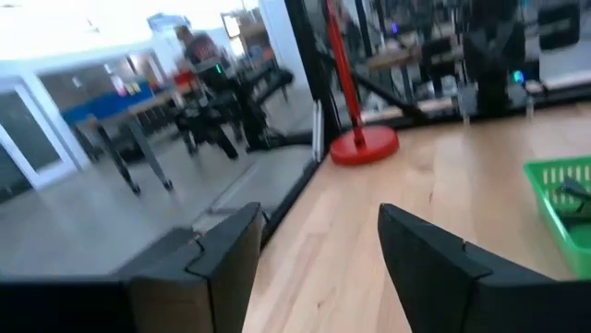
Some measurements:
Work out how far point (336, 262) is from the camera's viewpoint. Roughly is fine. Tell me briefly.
About 38cm from the camera.
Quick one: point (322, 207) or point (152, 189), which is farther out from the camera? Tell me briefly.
Point (152, 189) lies farther out.
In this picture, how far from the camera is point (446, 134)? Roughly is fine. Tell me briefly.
Approximately 61cm.
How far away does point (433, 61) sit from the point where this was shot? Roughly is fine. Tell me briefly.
Maybe 49cm.
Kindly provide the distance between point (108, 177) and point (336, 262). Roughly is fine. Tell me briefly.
517cm or so.
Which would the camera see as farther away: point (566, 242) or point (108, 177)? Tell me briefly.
It's point (108, 177).
